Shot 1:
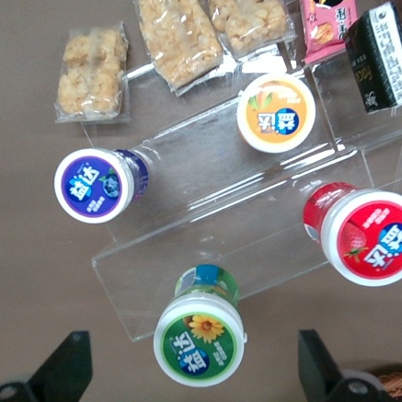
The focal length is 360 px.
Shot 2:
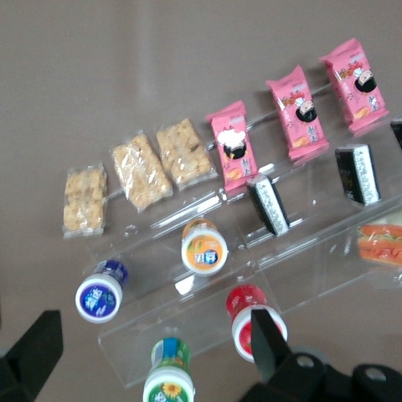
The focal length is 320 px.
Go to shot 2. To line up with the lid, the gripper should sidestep left.
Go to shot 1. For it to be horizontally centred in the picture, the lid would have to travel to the left.
